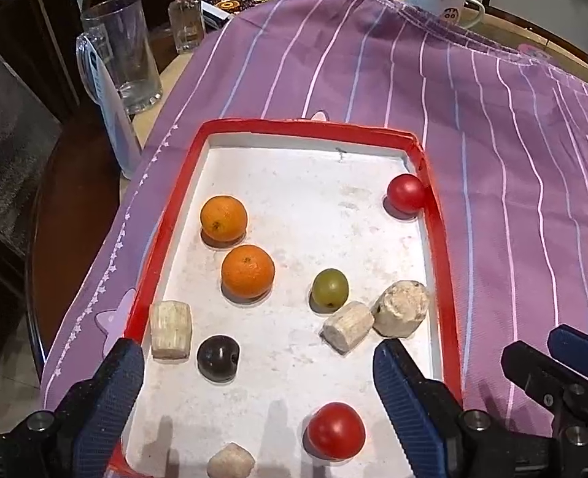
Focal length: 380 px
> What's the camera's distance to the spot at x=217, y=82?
Roughly 39.1 cm from the viewpoint.
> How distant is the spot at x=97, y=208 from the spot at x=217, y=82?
Estimated: 19.1 cm.
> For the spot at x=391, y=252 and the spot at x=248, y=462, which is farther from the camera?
I'd go with the spot at x=391, y=252.
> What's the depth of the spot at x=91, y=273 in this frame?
The depth is 29.4 cm.
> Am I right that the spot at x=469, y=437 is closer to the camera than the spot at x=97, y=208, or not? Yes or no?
yes
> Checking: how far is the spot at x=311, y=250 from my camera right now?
Around 28.3 cm.
